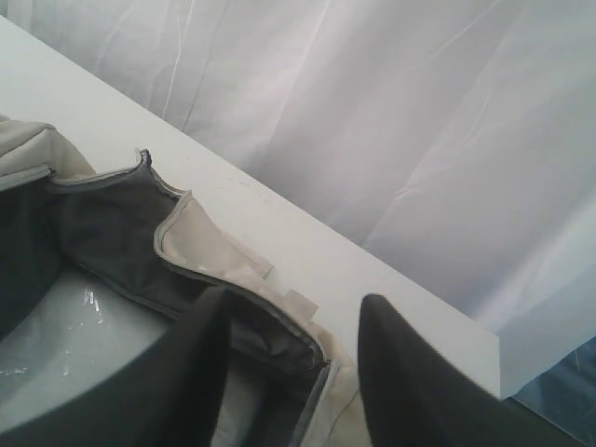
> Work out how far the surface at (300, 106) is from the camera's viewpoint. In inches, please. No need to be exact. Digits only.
30
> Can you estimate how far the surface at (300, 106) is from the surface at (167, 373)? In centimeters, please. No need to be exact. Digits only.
71
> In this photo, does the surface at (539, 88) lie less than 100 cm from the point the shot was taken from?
Yes.
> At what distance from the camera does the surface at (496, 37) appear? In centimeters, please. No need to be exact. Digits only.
61
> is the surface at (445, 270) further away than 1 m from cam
No.
